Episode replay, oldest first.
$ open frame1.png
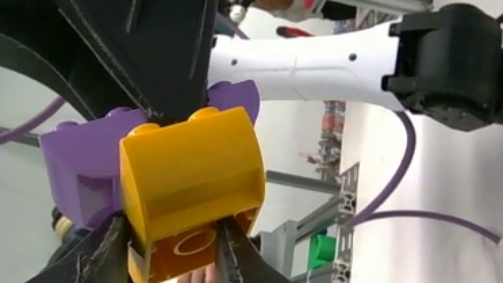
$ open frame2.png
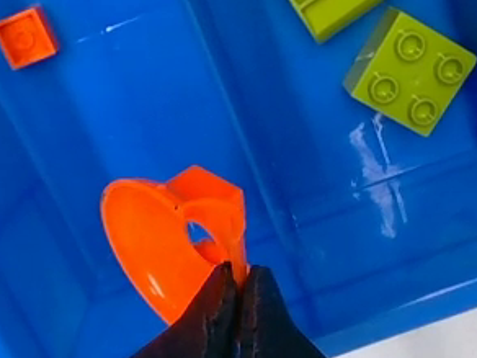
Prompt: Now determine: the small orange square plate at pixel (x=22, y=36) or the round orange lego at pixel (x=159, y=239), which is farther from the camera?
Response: small orange square plate

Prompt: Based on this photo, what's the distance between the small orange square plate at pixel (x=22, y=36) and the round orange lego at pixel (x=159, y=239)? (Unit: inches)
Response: 4.0

